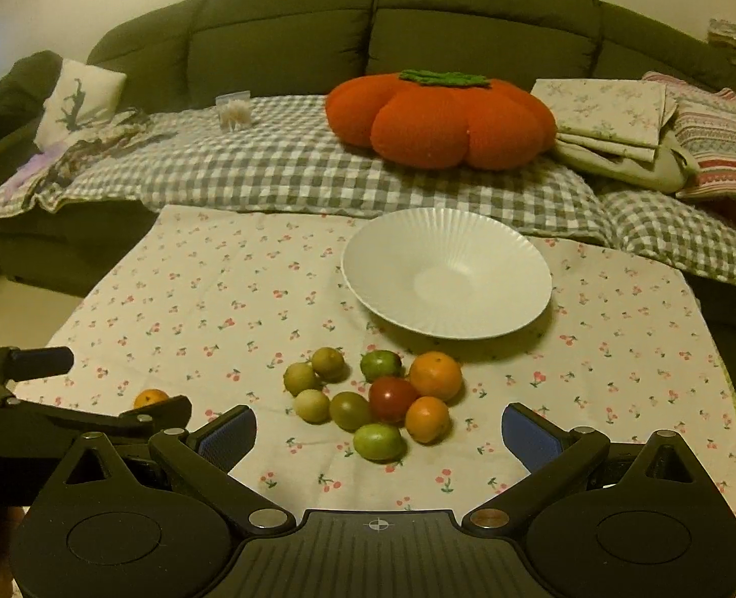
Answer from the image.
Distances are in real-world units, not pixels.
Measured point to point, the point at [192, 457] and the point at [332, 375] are 23.0cm apart.
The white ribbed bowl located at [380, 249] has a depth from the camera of 40.6cm.
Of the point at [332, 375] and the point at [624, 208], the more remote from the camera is the point at [624, 208].
